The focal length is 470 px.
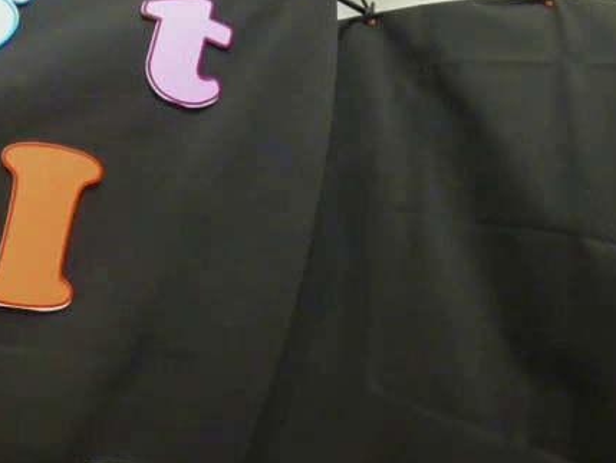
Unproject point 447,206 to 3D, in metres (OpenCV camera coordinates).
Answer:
(0.291, -0.065, 0.917)

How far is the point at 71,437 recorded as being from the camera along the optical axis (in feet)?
2.48

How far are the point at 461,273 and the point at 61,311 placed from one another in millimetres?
759

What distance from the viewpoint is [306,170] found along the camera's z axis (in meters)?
1.10

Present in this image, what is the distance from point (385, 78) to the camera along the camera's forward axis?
111.5 cm

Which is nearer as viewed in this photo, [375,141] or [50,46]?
[50,46]

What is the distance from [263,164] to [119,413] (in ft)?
2.26

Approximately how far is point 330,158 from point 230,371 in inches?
24.85

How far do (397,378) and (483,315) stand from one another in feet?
0.72

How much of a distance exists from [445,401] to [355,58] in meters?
0.96

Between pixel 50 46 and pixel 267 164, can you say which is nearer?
pixel 50 46

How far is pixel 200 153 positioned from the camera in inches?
36.77

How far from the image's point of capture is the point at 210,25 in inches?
36.96

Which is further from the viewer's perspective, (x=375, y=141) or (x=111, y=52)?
(x=375, y=141)

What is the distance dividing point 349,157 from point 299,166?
13.4 centimetres

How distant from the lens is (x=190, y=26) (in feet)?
2.96

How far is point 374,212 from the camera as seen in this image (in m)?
1.04

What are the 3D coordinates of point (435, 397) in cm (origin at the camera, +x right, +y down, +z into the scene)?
(26.2, 32.0, 79.2)

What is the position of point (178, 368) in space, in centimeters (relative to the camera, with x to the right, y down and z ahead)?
(-26.3, 32.9, 90.3)

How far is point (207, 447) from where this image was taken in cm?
94.7

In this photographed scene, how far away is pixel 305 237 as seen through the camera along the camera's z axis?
1101mm
